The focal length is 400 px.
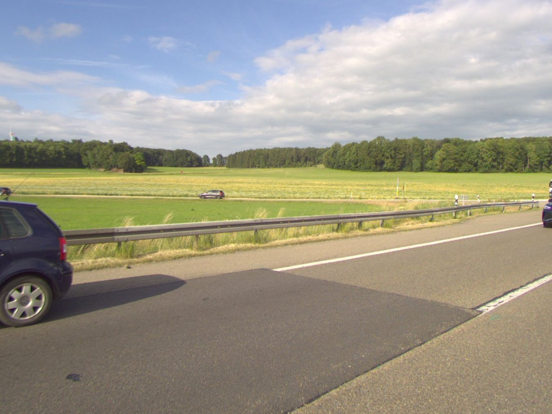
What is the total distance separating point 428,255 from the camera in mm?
9814

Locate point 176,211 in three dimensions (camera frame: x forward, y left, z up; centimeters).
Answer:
(4416, 1095, -51)

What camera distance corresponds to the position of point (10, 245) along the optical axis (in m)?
4.43

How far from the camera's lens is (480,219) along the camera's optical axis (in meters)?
22.2

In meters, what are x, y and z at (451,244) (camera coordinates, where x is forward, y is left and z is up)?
(12.03, -5.16, -1.04)

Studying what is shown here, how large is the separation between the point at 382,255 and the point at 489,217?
55.9 feet

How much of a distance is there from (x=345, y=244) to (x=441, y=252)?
2.62 metres

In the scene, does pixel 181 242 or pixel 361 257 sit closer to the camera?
pixel 361 257

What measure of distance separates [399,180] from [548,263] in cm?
6161

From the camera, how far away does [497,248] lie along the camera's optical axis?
10982mm

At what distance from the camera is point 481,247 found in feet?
36.7

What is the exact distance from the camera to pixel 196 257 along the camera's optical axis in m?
9.37

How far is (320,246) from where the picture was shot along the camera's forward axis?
11.2 meters

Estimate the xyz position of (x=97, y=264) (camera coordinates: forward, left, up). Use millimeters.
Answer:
(8131, 3591, -1110)

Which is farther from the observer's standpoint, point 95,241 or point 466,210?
point 466,210

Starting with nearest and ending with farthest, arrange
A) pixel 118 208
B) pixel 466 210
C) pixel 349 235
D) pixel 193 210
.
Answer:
pixel 349 235 < pixel 466 210 < pixel 193 210 < pixel 118 208

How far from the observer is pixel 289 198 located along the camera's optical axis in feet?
220

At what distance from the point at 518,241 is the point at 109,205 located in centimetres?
5056

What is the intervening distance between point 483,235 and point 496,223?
593 centimetres

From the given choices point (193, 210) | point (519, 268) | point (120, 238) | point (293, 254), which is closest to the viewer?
point (519, 268)

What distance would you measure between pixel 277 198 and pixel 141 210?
26.8 meters

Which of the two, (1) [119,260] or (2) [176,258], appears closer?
(1) [119,260]

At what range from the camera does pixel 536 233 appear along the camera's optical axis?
1484 cm
